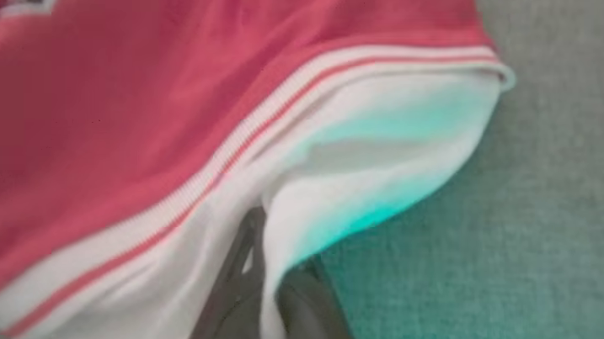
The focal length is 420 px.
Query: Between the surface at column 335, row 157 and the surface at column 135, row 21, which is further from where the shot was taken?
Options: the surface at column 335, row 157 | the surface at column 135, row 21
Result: the surface at column 135, row 21
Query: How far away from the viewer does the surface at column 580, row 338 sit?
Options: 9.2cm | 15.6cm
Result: 9.2cm
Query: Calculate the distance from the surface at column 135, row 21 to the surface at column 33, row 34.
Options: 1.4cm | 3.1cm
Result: 3.1cm
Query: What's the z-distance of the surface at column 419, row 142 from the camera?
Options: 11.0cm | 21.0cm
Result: 11.0cm
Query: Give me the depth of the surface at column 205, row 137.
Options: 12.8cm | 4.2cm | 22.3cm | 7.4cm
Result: 12.8cm
